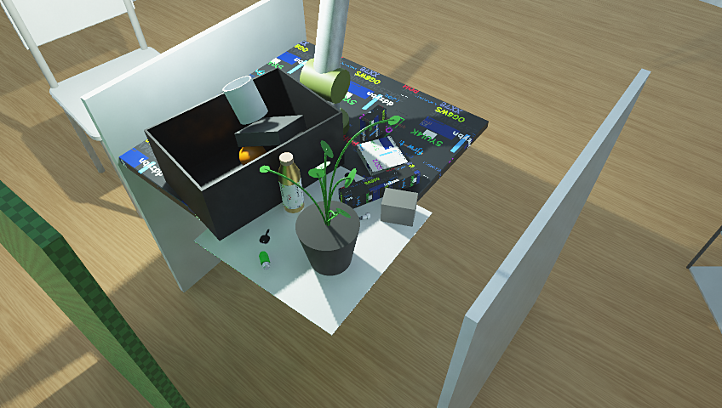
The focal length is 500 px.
Is the distance from the camera to the box @ (381, 155) smaller than the distance from the camera to the surface at (603, 237)? Return JSON. -> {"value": true}
2 meters: is the mug @ (245, 99) farther than that from the camera? Return JSON. -> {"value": false}
I need the actual distance from the surface at (325, 138) to the box @ (381, 155), not the on-screen one. Use m. Return JSON. -> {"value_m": 0.17}
Estimate depth: the bottle @ (287, 188). Use m. Return JSON. -> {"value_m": 1.14}
From the camera, how far is the surface at (218, 116) in m? Return JSON. -> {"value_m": 1.27}
What depth would a depth sensor at the camera report for the surface at (325, 138) in m? Return JSON. -> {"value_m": 1.20}
Could you estimate how far the surface at (228, 140) is from the camera in m? Return JSON. -> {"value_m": 1.34}
